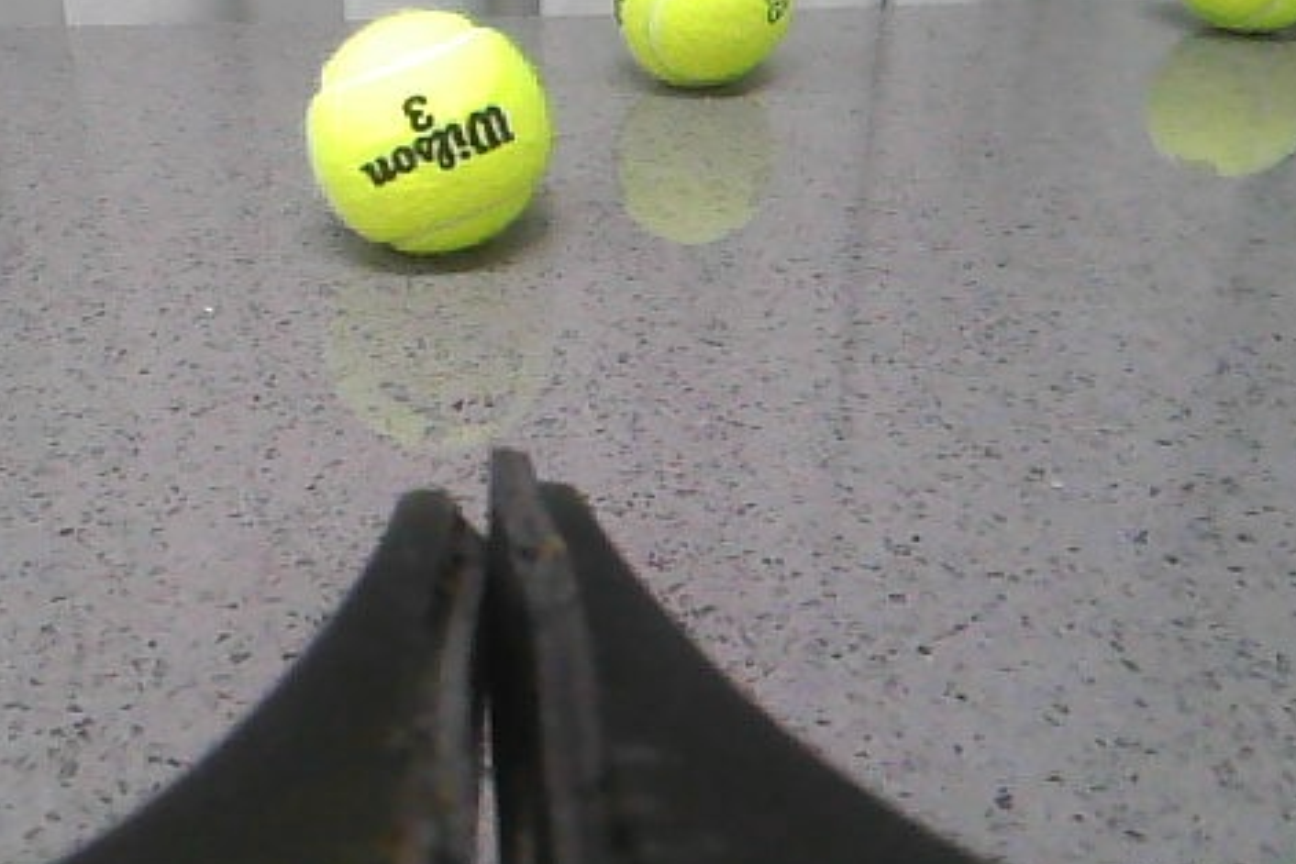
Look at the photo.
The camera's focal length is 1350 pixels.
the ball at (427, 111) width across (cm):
7.0
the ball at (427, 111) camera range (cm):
36.7
